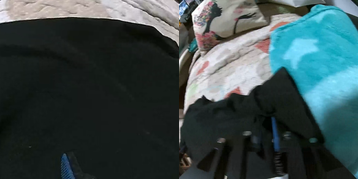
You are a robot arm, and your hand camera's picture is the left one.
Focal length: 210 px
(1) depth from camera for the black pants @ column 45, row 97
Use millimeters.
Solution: Looking through the camera, the black pants @ column 45, row 97 is about 140 mm away.
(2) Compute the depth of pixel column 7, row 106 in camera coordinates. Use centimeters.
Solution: Measured from the camera, pixel column 7, row 106 is 12.2 cm away.
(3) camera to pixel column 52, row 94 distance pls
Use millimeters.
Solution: Pixel column 52, row 94 sits 144 mm from the camera.
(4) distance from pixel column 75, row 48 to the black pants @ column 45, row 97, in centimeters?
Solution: Straight-line distance, pixel column 75, row 48 to the black pants @ column 45, row 97: 5.4 cm.
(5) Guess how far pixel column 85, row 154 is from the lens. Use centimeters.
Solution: The range from the camera to pixel column 85, row 154 is 13.5 cm.
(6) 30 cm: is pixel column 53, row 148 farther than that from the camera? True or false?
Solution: false
